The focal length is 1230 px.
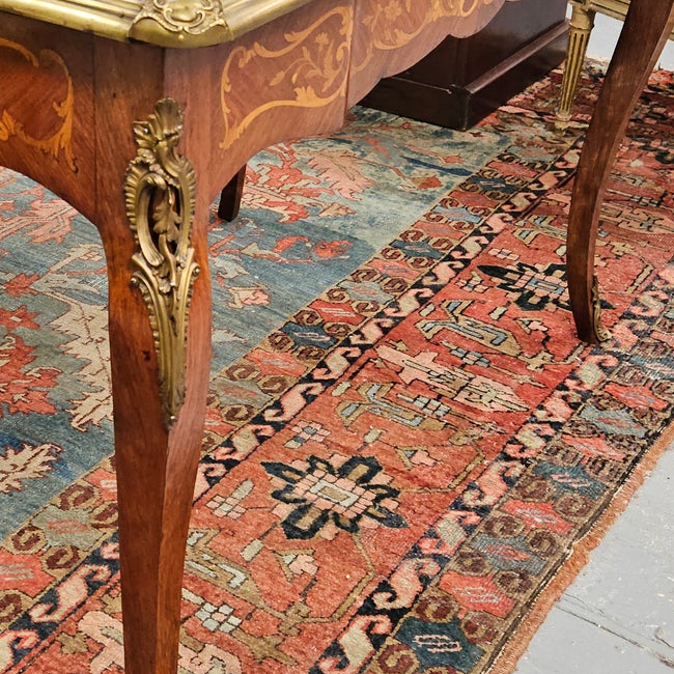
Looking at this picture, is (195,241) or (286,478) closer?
(195,241)

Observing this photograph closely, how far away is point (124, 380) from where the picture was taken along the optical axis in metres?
1.06

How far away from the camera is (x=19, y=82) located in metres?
1.02

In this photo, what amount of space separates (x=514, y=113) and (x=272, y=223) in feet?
3.09

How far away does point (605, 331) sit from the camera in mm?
2396

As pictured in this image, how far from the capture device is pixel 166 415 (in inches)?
41.8

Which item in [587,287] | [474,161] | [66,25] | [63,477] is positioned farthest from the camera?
[474,161]

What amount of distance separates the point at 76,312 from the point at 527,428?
33.0 inches

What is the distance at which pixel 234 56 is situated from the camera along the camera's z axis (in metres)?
1.02

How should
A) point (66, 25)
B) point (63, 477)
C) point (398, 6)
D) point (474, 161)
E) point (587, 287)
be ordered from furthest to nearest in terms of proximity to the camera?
point (474, 161) > point (587, 287) > point (63, 477) > point (398, 6) > point (66, 25)

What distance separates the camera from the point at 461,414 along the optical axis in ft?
6.97

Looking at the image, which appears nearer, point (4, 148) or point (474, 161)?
point (4, 148)

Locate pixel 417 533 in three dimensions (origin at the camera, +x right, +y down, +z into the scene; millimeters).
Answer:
(113, 286, 1856)

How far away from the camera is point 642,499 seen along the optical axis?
6.55 ft

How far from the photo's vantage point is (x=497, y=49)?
3.22 m

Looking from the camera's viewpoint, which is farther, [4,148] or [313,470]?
[313,470]

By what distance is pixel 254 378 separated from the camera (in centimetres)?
214

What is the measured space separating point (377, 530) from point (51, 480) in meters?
0.50

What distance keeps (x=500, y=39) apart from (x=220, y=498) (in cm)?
180

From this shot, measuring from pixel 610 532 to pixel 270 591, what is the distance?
1.77 ft

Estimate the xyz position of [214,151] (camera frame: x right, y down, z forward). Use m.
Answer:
(-0.10, -0.16, 1.04)

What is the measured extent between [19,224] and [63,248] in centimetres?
15

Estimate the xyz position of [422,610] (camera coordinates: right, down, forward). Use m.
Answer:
(0.11, 0.37, 1.73)
